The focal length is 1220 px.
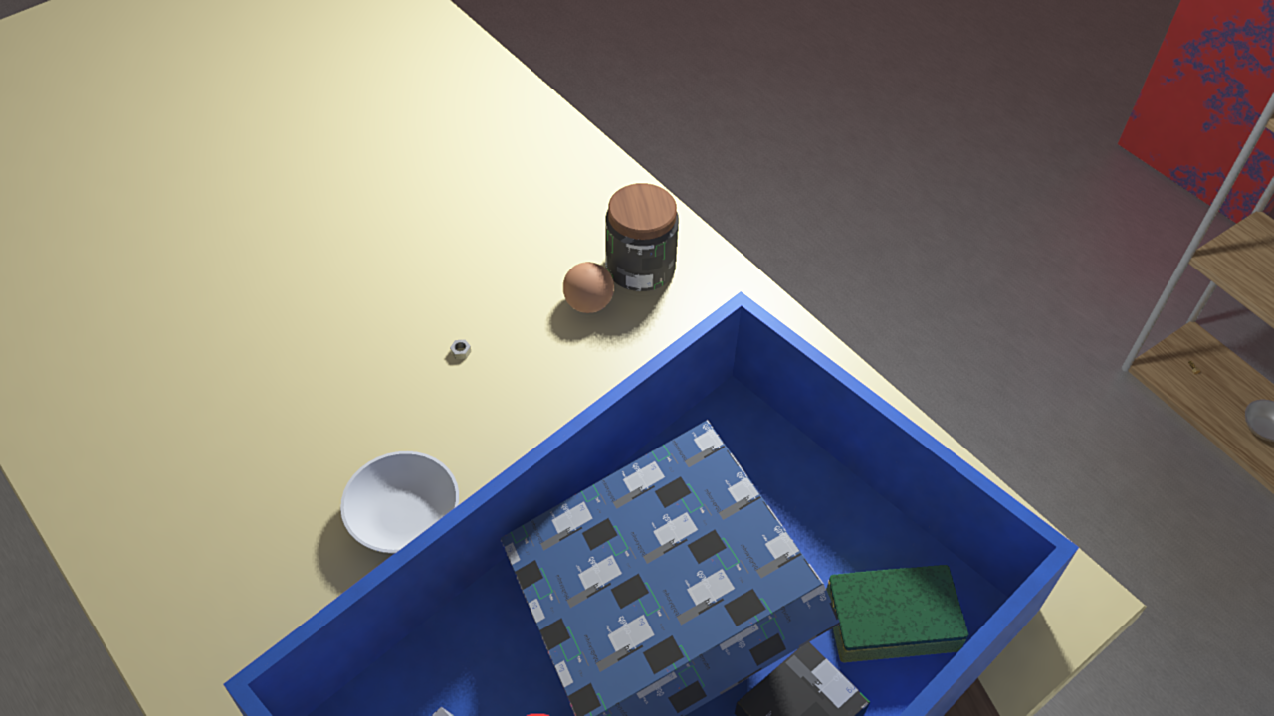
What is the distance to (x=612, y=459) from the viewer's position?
3.973 ft

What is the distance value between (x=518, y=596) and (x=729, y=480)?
23.5cm

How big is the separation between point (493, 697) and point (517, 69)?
86.4 centimetres

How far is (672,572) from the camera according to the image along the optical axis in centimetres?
102.0

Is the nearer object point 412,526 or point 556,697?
point 556,697

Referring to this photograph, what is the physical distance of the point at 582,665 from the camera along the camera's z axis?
0.98 metres

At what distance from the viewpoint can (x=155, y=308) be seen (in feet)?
4.42

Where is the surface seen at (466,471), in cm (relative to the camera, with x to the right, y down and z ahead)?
(-17.2, 11.5, 122.7)

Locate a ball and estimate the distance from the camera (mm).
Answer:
(588,287), 1314 mm

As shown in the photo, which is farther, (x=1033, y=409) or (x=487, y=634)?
(x=1033, y=409)

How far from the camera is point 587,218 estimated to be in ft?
4.74

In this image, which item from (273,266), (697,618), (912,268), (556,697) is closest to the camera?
(697,618)

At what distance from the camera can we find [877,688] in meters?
1.09

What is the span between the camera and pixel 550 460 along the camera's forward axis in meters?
1.11

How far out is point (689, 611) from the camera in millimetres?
986

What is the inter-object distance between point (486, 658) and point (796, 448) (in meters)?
0.38

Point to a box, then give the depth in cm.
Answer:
[803, 690], 106.1 cm

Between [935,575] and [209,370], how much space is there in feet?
2.54

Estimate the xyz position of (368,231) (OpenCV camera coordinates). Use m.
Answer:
(-0.314, -0.149, 1.426)
